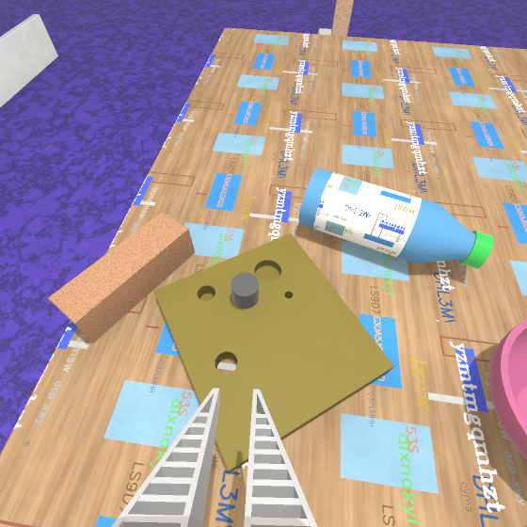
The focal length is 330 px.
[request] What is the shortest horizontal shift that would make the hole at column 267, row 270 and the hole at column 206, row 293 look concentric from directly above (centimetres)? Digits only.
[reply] 5.5
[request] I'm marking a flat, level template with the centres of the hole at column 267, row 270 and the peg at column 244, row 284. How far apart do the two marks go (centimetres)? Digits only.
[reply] 3.2
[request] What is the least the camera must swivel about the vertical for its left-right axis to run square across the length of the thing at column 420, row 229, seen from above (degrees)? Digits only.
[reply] 66
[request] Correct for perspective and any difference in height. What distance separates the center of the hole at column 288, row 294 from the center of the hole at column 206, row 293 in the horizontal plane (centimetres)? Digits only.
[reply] 6.8
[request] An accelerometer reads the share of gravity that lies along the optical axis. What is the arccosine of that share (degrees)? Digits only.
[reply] 35
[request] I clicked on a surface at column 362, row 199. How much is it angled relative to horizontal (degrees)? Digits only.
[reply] 21
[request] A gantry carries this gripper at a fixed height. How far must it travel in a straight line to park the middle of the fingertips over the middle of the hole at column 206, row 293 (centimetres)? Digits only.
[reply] 11.1
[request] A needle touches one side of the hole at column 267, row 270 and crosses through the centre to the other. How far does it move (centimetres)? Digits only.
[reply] 2.3
